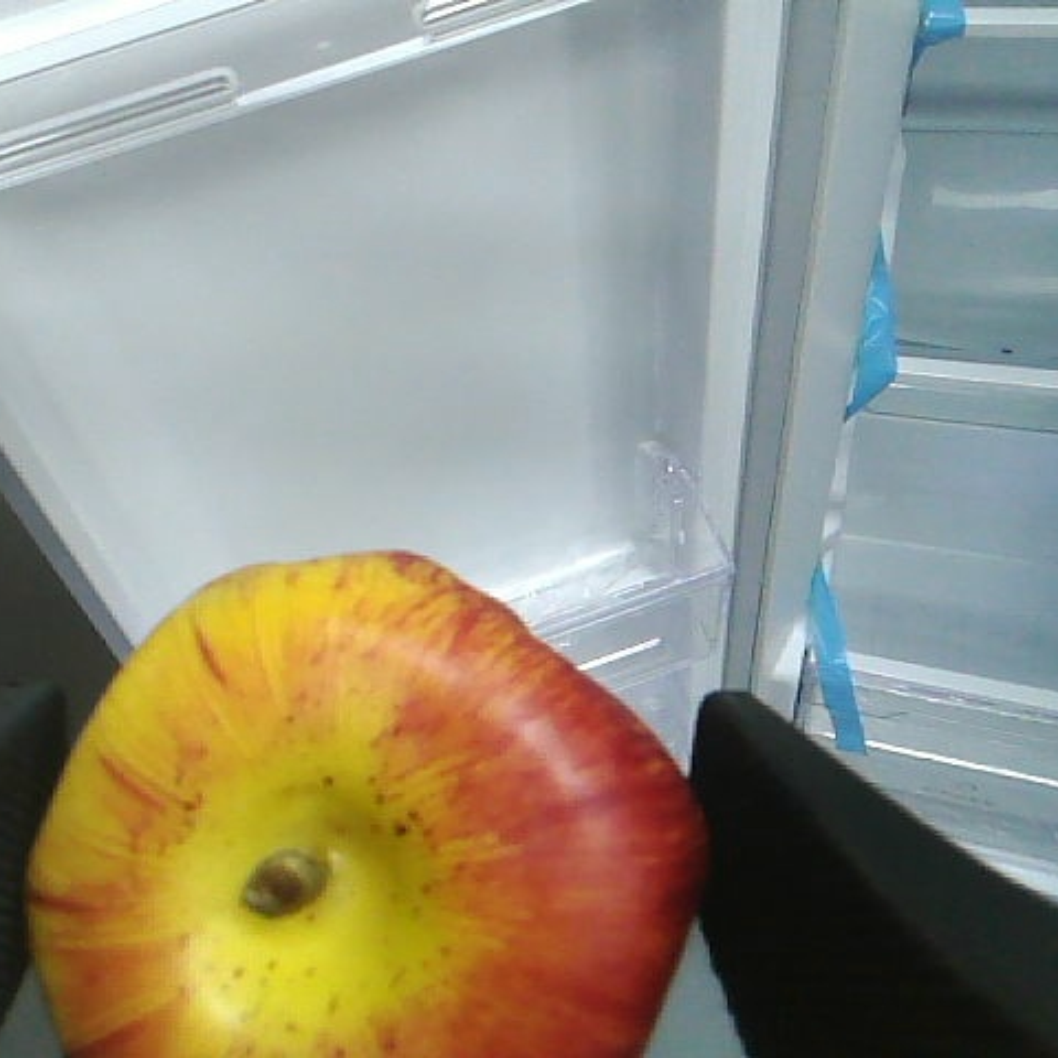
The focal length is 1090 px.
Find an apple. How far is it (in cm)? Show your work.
Position in the image: (355, 825)
Opposite edges: (51, 805), (695, 805)
Apparent size = 695 − 51 = 644 px
Physical size ≈ 6.1 cm
Distance from the camera = focal length × physical size / apparent size = 1090 × 6.1 / 644 = 10.3 cm
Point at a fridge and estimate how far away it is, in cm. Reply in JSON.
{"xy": [668, 318], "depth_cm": 50.8}
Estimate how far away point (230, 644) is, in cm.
10.4
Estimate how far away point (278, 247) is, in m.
0.433
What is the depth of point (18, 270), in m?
0.397
